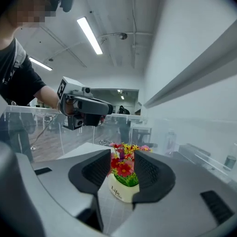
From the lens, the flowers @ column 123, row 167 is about 15.1 cm away.
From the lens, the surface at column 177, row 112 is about 74.6 cm away.
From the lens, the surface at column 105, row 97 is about 465.1 cm away.
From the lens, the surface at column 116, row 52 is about 200.0 cm away.
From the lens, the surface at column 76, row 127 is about 21.3 cm away.
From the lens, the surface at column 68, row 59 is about 236.1 cm away.
